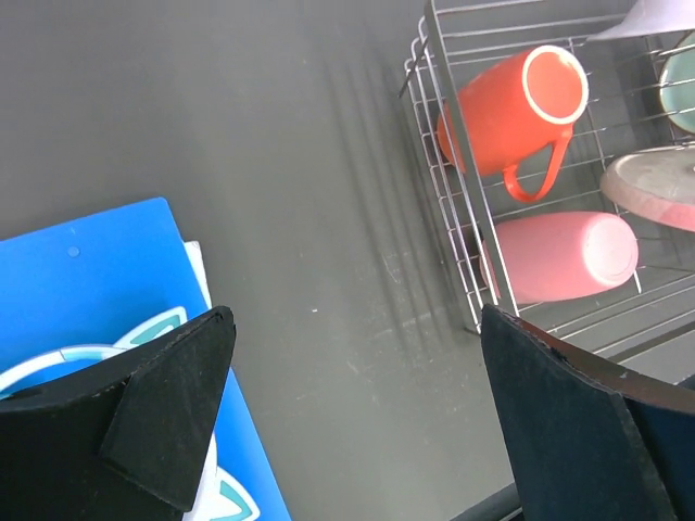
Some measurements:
Could you estimate how far point (264, 221) is from the camera in inches? Roughly is fine. Reply in plain English.
Maybe 14 inches.
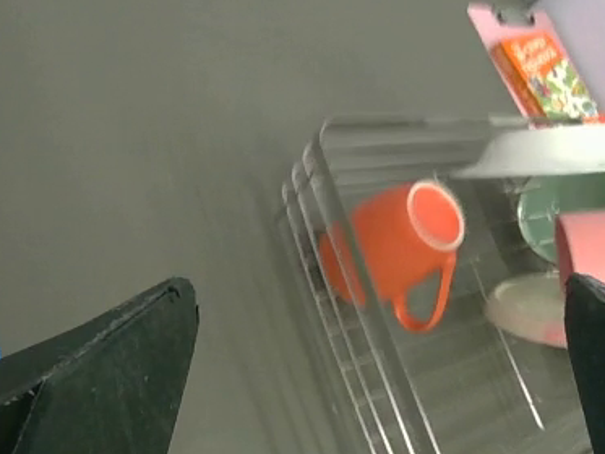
Could you estimate how far point (425, 448) is from the camera in inches? Roughly is fine. Reply in plain English.
Maybe 16 inches.
